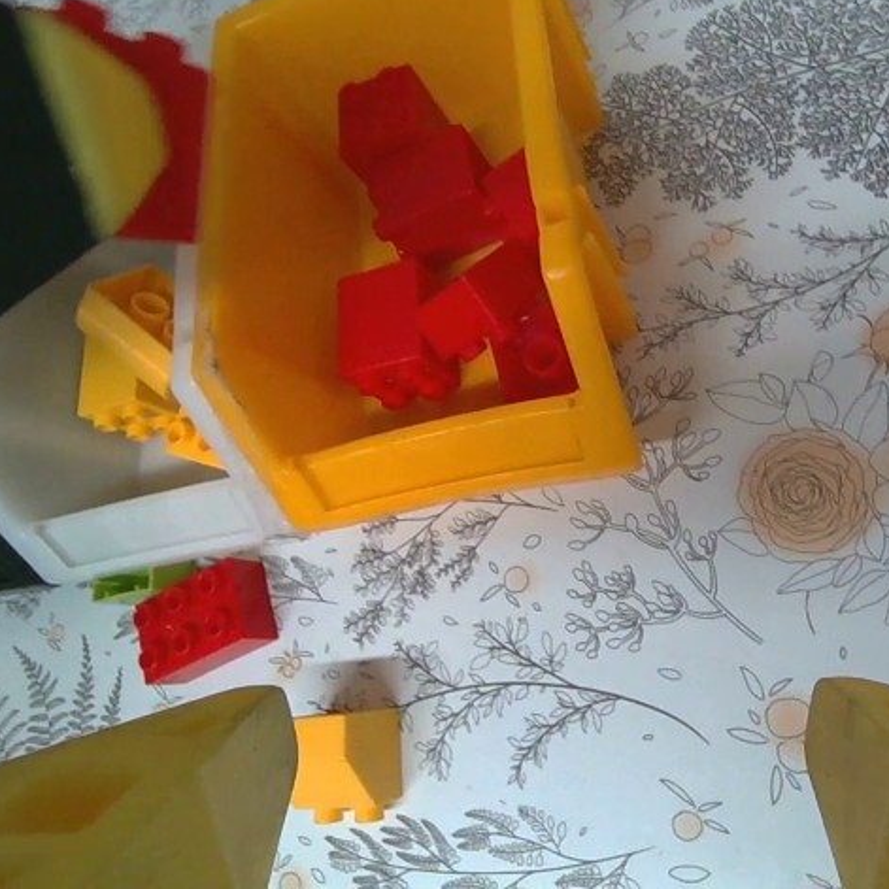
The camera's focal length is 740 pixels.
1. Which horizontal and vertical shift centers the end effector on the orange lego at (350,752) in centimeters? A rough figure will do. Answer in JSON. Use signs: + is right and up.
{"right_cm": -6, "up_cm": -11}
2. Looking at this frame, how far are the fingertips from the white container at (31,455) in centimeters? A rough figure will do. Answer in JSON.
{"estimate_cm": 27}
